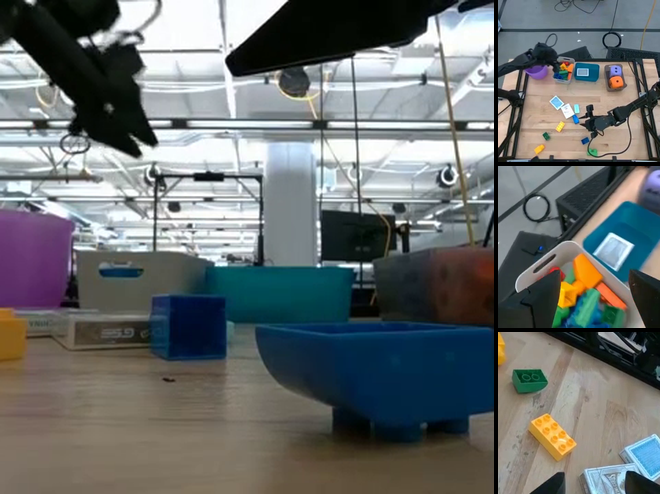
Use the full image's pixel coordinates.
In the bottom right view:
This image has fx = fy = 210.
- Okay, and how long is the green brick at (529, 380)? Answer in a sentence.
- It's about 2 inches long.
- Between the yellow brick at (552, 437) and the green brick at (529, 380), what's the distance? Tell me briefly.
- Approximately 4 inches.
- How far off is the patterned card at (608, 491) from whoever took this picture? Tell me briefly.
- Close to 10 inches.
